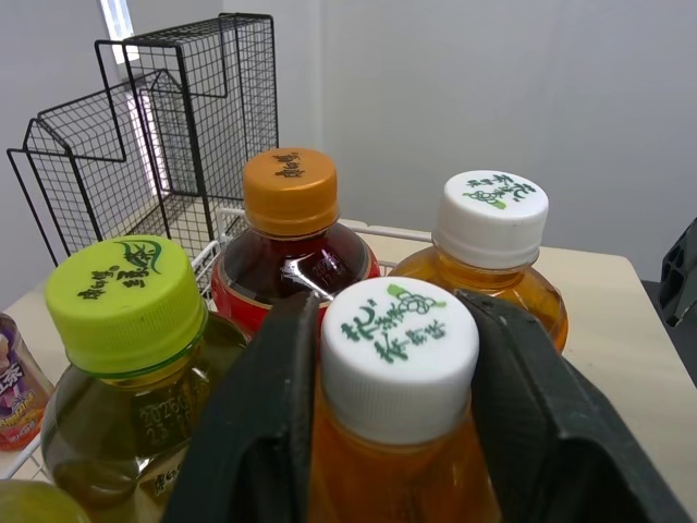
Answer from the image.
What does the orange cap seen at 289,182 measure across, in centimeters?
Best guess: 3.0 centimeters.
The green-capped bottle seen at 148,351 or the orange cap seen at 289,182: which one is nearer the camera?
The green-capped bottle is closer.
In the actual world, the green-capped bottle seen at 148,351 is how far from the orange cap seen at 289,182, in centimeters?
Straight line: 6.5 centimeters.
Tell me the width of the white cap seen at 400,340 in the real world. (Unit: centimeters)
Around 2.8 centimeters, I'd say.
Of the white cap seen at 400,340 and the red bottle seen at 294,250, which one is farther from the camera?
the red bottle
